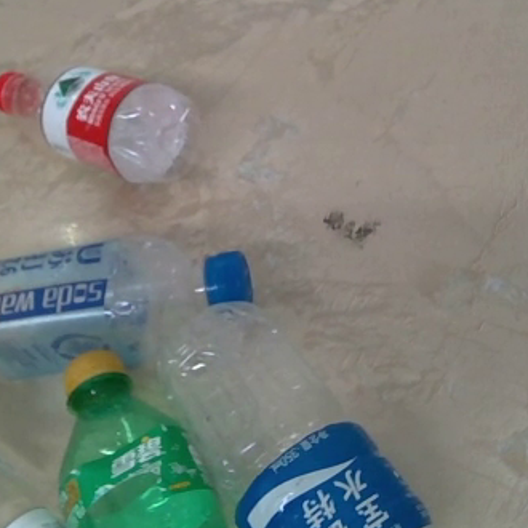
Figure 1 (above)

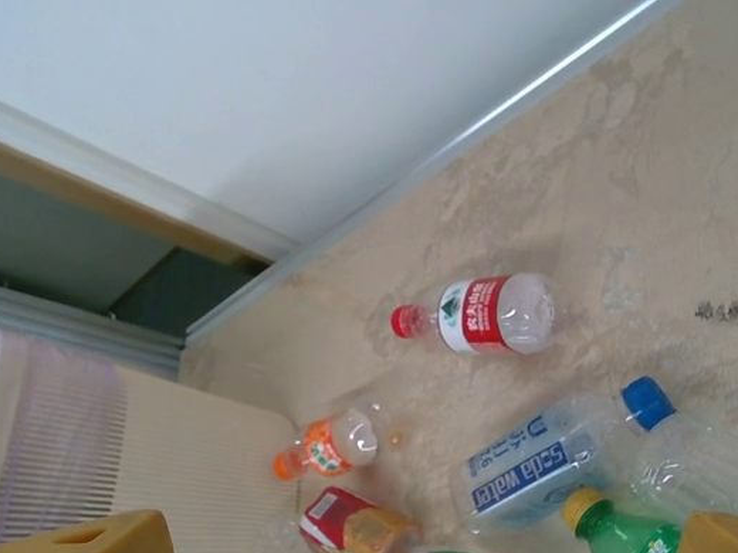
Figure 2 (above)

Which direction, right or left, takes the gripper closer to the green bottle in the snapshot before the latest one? left
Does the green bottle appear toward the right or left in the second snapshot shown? right
